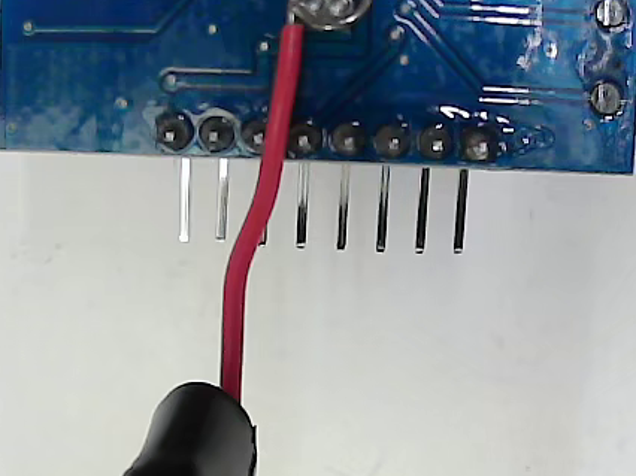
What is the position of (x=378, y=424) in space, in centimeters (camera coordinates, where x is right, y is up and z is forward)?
(1.3, -4.0, 22.0)

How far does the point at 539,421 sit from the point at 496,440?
0.41 inches

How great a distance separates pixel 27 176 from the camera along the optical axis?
0.693ft

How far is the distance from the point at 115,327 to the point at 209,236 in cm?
2.9

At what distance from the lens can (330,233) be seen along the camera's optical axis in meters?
0.212

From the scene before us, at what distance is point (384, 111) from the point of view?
12.7 cm

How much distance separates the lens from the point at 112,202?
0.212 meters

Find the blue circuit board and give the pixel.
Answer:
[112,61]

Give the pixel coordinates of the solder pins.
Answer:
(324,138)

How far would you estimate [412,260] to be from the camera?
21.3cm

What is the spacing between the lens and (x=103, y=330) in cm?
21.7

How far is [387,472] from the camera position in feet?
0.728

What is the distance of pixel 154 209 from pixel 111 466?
6.0 cm

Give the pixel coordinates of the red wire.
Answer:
(263, 211)

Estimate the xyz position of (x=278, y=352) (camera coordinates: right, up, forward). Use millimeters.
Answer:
(-8, -24, 217)

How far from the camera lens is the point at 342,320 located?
0.707 feet
